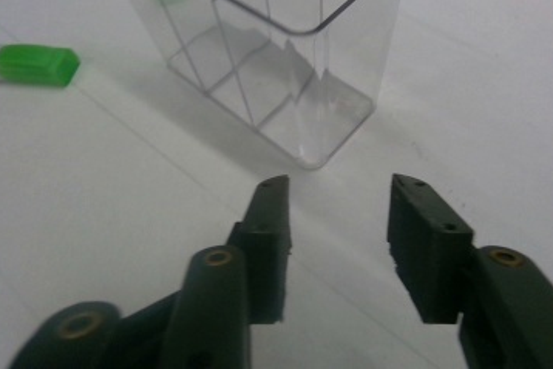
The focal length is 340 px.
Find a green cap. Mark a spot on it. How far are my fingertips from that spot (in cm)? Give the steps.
Where the fingertips would meet: at (336, 203), depth ≈ 11.2 cm
Green cap: at (39, 64), depth ≈ 20.2 cm
Forward = object depth - fingertip depth = 20.2 - 11.2 = 9.0 cm
Right of the fingertips ≈ -17.3 cm
Down from the fingertips ≈ -7.9 cm
Straight-line distance = sqrt(forward^2 + right^2 + down^2) = sqrt(9.0^2 + (-17.3)^2 + (-7.9)^2) = 21.0 cm
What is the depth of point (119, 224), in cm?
17.0
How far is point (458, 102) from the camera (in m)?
0.194
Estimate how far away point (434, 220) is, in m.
0.077
